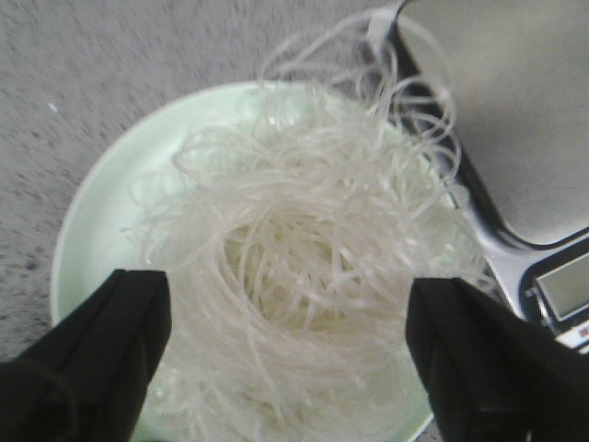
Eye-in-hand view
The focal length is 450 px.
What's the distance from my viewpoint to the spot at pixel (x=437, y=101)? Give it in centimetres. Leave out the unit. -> 20.9
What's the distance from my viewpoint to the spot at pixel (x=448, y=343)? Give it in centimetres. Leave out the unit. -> 8.3
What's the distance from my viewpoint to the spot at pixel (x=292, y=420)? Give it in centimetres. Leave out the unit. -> 15.4
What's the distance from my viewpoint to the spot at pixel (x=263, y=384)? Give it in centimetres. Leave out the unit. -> 14.8
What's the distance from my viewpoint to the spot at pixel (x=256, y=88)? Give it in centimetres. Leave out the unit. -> 21.8
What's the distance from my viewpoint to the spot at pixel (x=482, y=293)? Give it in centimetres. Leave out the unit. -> 9.3
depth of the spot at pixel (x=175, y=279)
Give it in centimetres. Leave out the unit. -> 15.9
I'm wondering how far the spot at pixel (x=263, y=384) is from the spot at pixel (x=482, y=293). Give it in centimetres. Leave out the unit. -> 8.4
